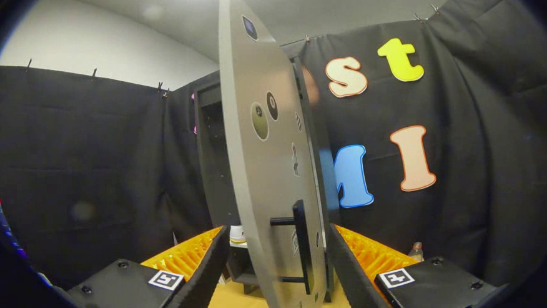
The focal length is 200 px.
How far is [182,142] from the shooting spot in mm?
1108

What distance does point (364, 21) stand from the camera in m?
1.460

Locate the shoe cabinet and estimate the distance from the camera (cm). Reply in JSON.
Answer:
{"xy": [211, 165], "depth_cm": 62.9}

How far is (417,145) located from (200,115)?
0.795 meters

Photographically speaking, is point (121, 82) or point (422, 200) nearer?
point (422, 200)

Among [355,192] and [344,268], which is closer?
[344,268]

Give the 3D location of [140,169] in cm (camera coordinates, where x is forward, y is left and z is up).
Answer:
(97.2, 74.3, -10.6)

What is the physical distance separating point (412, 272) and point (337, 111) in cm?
79.0

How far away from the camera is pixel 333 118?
79.1 centimetres

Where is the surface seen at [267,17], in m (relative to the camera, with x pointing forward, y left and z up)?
(1.562, 0.077, 1.514)

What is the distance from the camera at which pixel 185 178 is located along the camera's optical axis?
1.076 meters

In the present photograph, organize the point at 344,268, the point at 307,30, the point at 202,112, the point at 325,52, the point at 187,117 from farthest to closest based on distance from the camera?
the point at 307,30
the point at 187,117
the point at 325,52
the point at 202,112
the point at 344,268

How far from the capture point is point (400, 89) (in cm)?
66.3

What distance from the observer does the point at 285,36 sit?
182.3 centimetres

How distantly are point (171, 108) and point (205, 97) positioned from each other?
2.354 ft

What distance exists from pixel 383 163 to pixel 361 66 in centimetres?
47.1

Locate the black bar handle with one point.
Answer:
(301,245)

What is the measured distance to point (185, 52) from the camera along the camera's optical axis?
1.842 metres

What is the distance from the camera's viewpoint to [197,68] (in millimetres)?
1986
